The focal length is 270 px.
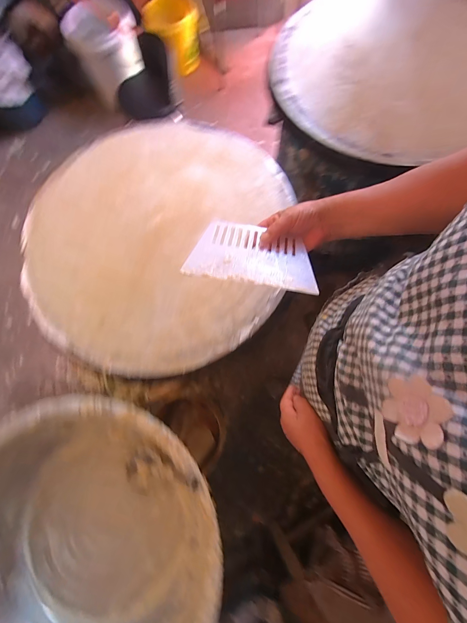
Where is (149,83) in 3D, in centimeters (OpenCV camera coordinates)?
(-50.4, -136.4, 158.7)

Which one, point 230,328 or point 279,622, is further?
point 279,622

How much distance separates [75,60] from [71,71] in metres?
0.057

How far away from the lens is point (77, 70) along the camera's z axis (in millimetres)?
1543

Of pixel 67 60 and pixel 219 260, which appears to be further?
pixel 67 60

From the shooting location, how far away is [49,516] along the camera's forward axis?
70.8 centimetres

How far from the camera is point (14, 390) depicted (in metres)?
1.233

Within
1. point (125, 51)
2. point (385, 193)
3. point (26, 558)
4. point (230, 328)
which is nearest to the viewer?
point (385, 193)

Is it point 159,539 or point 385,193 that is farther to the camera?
point 159,539

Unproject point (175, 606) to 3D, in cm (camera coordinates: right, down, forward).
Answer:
(-15.0, 76.0, 68.3)

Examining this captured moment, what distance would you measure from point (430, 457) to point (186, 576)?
2.967ft

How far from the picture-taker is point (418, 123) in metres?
0.640

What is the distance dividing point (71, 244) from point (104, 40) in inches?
60.29

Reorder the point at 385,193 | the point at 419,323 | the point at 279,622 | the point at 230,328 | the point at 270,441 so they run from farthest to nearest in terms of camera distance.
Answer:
1. the point at 270,441
2. the point at 279,622
3. the point at 230,328
4. the point at 385,193
5. the point at 419,323

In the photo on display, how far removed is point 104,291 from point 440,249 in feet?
1.843

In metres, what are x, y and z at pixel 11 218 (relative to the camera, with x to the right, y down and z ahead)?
(-1.199, -0.503, 1.435)

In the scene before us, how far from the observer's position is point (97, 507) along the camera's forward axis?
0.788m

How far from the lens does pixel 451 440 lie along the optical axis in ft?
0.477

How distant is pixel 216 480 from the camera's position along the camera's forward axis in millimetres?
1056

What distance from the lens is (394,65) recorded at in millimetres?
652

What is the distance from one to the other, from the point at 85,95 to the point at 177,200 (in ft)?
5.484

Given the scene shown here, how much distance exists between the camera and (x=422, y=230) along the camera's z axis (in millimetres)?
351

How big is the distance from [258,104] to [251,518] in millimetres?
2225
